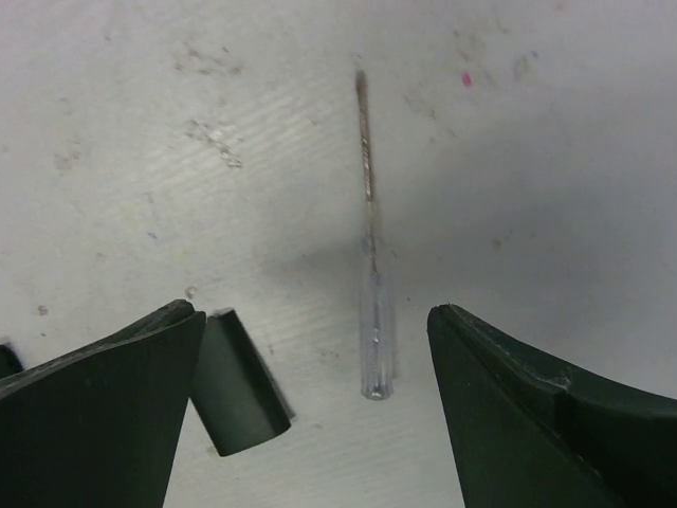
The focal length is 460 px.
> How far from the camera would you say point (517, 293) is?
19.7 cm
> How far are point (132, 296) and point (582, 375) from each other?
19.0 cm
> Could you check which is nearer to the camera, point (224, 66) or point (582, 375)?
Point (582, 375)
> Tell me the distance from the viewpoint to point (132, 296).
21.3 cm
> How far does point (598, 140) lie from the point of view of this shot?
18.1 cm
> Camera distance of point (150, 290)?
21.1 cm
> Compute the depth of point (499, 164) in camera coordinates.
18.6 cm
